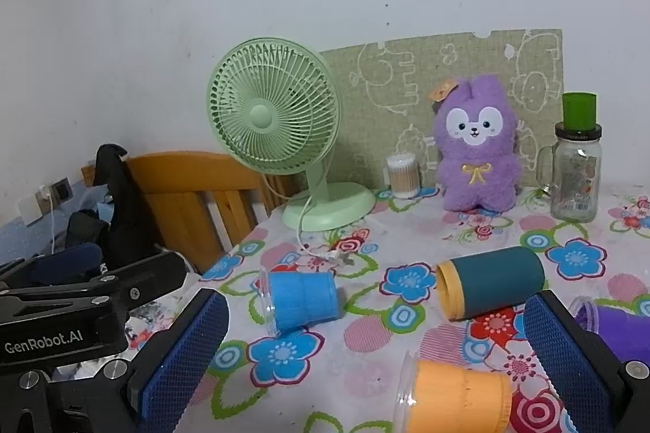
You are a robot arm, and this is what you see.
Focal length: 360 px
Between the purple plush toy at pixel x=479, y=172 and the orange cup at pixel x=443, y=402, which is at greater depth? That's the purple plush toy.
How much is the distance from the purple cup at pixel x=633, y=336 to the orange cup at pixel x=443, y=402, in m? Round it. 0.16m or so.
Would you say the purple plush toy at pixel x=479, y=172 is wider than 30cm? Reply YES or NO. NO
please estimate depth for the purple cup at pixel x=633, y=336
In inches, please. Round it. Its depth is about 8in.
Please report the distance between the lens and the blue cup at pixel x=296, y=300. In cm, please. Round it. It's roughly 35cm from the lens.
